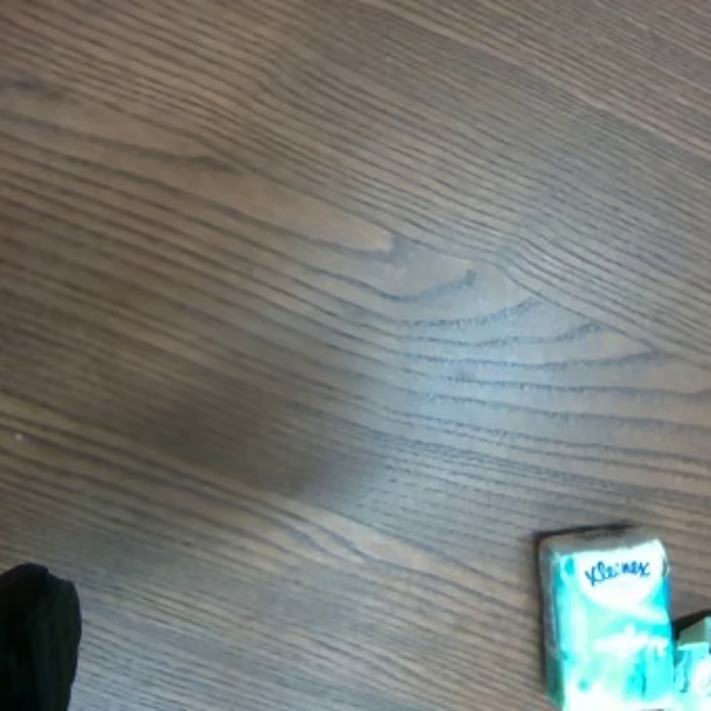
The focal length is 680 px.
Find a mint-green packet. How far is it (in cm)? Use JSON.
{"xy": [603, 565], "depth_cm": 28.5}
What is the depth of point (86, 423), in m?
0.28
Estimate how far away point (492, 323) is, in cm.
30.1
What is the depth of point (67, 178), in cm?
27.3
